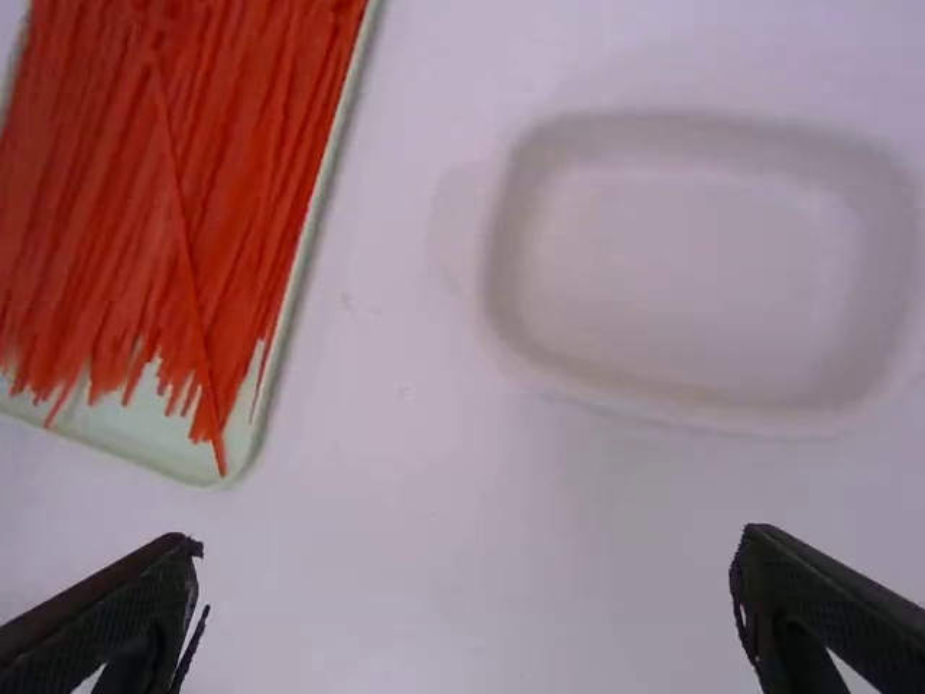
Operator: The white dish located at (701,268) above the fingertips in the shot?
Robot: yes
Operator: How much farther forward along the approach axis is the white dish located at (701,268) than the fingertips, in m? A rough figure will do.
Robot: approximately 0.20 metres
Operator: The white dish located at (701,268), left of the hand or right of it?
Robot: right
